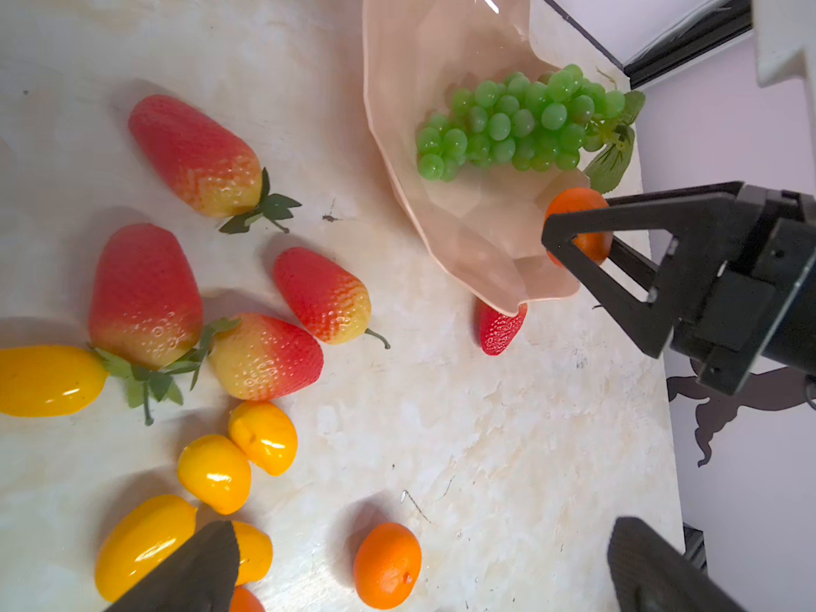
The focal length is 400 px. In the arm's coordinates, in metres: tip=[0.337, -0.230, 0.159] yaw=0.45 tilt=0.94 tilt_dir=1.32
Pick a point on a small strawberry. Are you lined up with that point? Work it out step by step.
Small strawberry: pixel (207, 164)
Going straight down, the gripper lands at: (245, 477)
Offset right in the image ~ -0.032 m
Offset up in the image ~ 0.131 m
Image right, in the arm's axes = (cos(yaw), sin(yaw)) = (cos(0.45), sin(0.45)) = (0.900, 0.435)
Image up, in the arm's axes = (-sin(yaw), cos(yaw)) = (-0.435, 0.900)
Move = offset right * image right + offset up * image up = -0.032 * (0.900, 0.435) + 0.131 * (-0.435, 0.900) = (-0.086, 0.104) m
New position = tip + move = (0.337, -0.230) + (-0.086, 0.104) = (0.251, -0.126) m
Length of the move = sqrt((-0.086)**2 + 0.104**2) = 0.135 m
Lined up (within 0.02 m)? 0.135 >= 0.02, so no
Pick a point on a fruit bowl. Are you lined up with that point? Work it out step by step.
Fruit bowl: pixel (443, 31)
Going straight down, the gripper lands at: (245, 477)
Offset right in the image ~ 0.116 m
Offset up in the image ~ 0.293 m
Image right, in the arm's axes = (cos(yaw), sin(yaw)) = (cos(0.45), sin(0.45)) = (0.900, 0.435)
Image up, in the arm's axes = (-sin(yaw), cos(yaw)) = (-0.435, 0.900)
Move = offset right * image right + offset up * image up = 0.116 * (0.900, 0.435) + 0.293 * (-0.435, 0.900) = (-0.023, 0.314) m
New position = tip + move = (0.337, -0.230) + (-0.023, 0.314) = (0.314, 0.084) m
Length of the move = sqrt((-0.023)**2 + 0.314**2) = 0.315 m
Lined up (within 0.02 m)? 0.315 >= 0.02, so no
